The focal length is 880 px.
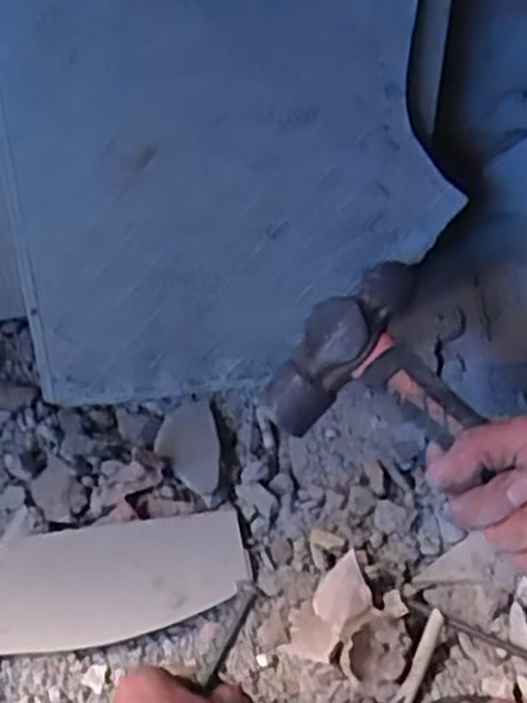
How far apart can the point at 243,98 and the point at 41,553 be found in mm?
334

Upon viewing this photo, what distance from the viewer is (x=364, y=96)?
60.7 cm

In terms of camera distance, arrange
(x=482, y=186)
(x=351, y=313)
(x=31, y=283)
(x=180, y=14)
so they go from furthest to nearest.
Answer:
(x=482, y=186) → (x=31, y=283) → (x=180, y=14) → (x=351, y=313)

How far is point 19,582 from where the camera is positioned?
56.9 centimetres

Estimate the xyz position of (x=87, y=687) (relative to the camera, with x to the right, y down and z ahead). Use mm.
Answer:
(-115, 218, 547)

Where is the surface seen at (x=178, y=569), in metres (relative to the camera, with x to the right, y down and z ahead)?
(-0.058, 0.149, 0.585)

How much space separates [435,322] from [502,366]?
0.208 ft

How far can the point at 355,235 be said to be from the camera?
660mm

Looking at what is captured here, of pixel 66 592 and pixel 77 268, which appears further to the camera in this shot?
pixel 77 268

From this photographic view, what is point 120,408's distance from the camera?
0.682 m

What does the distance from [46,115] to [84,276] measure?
11.0cm

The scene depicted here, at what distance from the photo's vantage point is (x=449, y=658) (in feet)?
1.830

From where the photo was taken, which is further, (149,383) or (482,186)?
(482,186)

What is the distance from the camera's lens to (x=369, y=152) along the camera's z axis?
2.066 ft

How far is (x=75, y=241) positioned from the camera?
2.029 feet

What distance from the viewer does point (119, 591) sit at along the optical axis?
0.568 m

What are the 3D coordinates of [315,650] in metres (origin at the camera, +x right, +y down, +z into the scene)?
(0.035, 0.196, 0.560)

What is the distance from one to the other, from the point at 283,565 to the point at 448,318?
0.248m

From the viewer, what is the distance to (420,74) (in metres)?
0.620

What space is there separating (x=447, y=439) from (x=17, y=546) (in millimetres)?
300

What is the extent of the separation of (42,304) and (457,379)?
1.045ft

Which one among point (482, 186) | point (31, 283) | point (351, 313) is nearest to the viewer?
point (351, 313)
